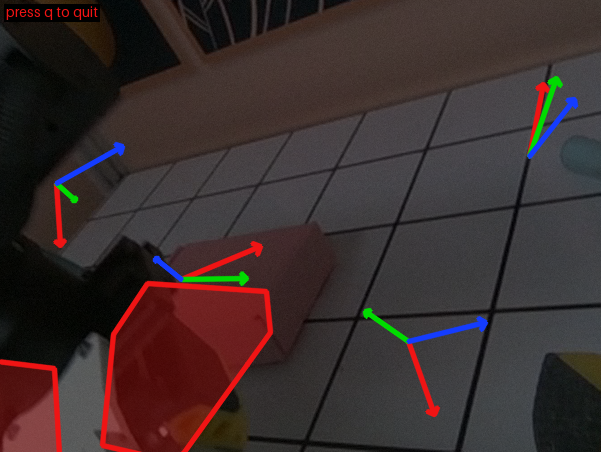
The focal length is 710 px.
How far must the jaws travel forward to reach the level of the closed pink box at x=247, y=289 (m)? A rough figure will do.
0.35 metres

